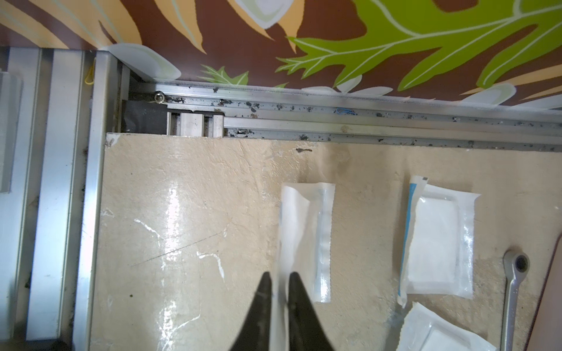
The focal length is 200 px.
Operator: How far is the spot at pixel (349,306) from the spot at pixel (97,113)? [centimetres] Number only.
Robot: 26.3
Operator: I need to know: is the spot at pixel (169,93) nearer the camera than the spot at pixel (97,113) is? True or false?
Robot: false
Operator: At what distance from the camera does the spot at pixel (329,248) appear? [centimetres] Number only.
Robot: 17.6
